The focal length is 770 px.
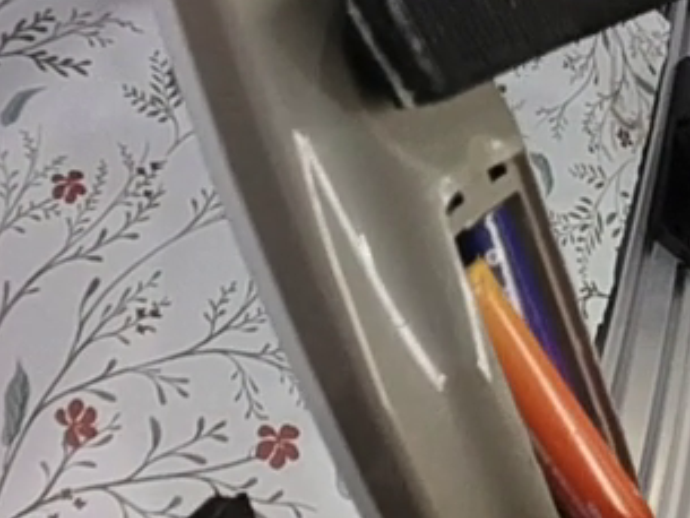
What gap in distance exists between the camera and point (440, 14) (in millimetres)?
75

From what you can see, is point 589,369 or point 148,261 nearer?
point 589,369

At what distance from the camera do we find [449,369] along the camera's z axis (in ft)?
0.28

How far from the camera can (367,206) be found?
7.9 centimetres

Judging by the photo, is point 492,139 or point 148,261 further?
point 148,261

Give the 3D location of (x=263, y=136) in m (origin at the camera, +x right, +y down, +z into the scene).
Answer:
(-0.008, -0.012, 0.076)

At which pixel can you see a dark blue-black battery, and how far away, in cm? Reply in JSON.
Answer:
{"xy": [507, 263], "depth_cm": 9.6}

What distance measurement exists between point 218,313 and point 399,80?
229 mm

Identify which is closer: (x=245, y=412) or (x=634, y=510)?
(x=634, y=510)

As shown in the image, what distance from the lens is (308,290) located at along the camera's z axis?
0.08 meters

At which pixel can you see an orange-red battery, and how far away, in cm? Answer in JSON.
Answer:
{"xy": [550, 406], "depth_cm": 9.1}

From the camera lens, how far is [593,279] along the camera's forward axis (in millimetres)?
400

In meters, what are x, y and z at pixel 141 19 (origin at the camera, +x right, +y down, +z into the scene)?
(-0.094, -0.104, 0.328)

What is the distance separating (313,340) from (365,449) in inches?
0.54

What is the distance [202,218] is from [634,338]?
0.24m

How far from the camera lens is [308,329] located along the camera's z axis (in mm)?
81

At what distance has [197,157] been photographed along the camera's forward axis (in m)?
0.32

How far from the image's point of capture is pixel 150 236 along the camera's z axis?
0.958 ft
